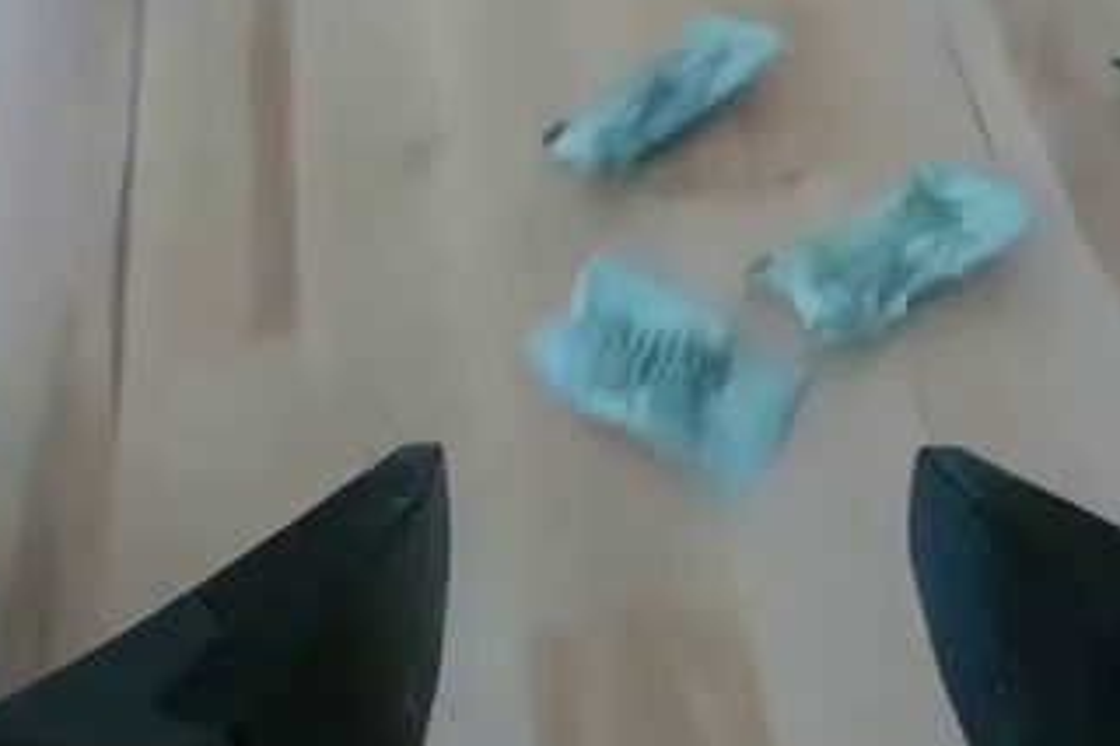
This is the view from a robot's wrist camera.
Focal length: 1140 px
Operator: Need to know how long the green packet at (635,355) is before moving on.
Robot: 5.4 centimeters.
Operator: To grasp the green packet at (635,355), what opening width is needed?
Robot: 3.2 centimeters.
